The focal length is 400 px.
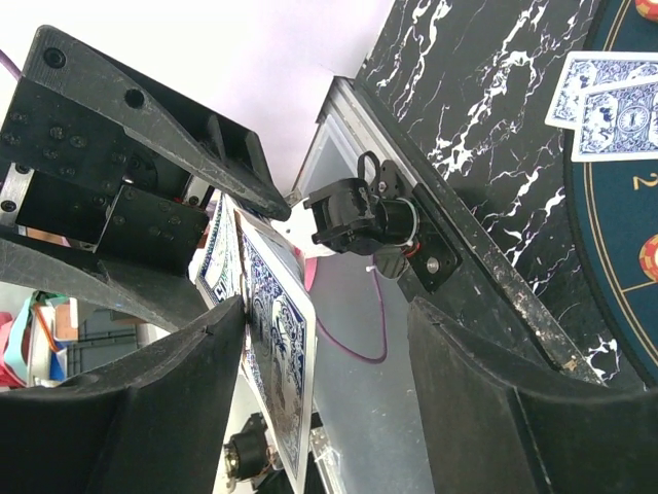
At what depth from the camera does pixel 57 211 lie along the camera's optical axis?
0.20 m

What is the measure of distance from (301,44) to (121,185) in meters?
0.52

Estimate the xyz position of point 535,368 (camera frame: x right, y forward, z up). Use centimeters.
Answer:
(4.2, 8.2, -2.4)

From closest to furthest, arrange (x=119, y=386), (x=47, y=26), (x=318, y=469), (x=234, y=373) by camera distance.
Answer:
1. (x=119, y=386)
2. (x=234, y=373)
3. (x=47, y=26)
4. (x=318, y=469)

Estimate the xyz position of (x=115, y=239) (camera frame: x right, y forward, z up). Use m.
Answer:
(-0.113, 0.211, 0.006)

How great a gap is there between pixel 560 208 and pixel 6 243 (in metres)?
0.41

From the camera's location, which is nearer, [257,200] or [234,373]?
[234,373]

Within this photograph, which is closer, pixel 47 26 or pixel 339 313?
pixel 47 26

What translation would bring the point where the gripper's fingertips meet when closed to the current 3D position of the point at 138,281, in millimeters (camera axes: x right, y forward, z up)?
(-92, 47, 5)

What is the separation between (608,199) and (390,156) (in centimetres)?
31.1

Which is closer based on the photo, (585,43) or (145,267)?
(145,267)

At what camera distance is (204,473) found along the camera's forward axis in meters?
0.10

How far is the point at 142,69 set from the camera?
0.58 metres

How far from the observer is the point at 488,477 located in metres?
0.07

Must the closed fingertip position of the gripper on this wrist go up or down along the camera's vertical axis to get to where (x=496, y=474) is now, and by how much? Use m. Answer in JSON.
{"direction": "down", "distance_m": 0.019}

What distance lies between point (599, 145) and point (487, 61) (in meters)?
0.17

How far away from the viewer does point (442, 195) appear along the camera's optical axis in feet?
1.66

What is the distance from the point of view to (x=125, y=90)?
168 millimetres

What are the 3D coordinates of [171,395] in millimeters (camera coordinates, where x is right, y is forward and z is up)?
(-30, 77, -28)

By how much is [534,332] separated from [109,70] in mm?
421

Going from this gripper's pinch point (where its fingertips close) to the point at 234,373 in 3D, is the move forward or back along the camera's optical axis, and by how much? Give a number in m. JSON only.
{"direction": "back", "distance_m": 0.023}

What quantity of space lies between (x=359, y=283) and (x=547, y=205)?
1.112ft

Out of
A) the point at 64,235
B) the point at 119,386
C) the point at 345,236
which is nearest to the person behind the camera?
the point at 119,386

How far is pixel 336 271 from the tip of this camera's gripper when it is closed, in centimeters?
58.3

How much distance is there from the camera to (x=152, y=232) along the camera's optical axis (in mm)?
219

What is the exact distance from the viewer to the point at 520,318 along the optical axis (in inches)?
16.72

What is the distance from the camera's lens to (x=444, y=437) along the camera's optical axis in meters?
0.10
